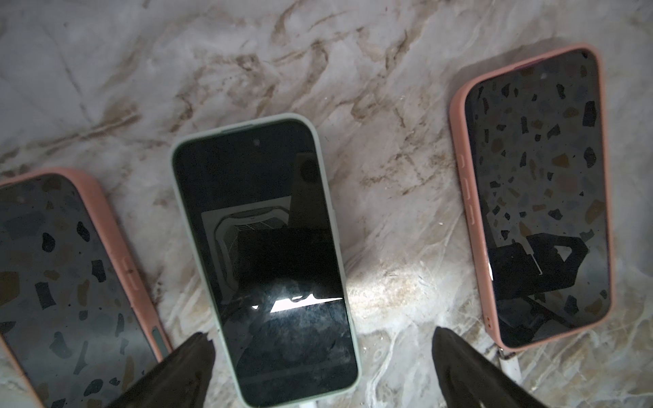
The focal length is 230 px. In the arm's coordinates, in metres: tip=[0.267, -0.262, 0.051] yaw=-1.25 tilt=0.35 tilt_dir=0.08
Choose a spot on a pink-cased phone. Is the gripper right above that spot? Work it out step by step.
Pink-cased phone: pixel (456, 112)
Where the gripper would land: (318, 304)
Error right in the image ≈ 0.070 m
Error up in the image ≈ 0.094 m
Image right, in the arm's axes = (cos(yaw), sin(yaw)) = (cos(-1.25), sin(-1.25)) = (0.315, -0.949)
Image up, in the arm's axes = (-sin(yaw), cos(yaw)) = (0.949, 0.315)
Move = error right · image right + error up · image up = 0.070 · (0.315, -0.949) + 0.094 · (0.949, 0.315) = (0.111, -0.037) m
New position = tip + move = (0.267, -0.262) + (0.111, -0.037) = (0.378, -0.299) m
Distance to move = √(0.111² + (-0.037)²) = 0.117 m
Lined up (within 0.02 m)? 0.117 ≥ 0.02, so no
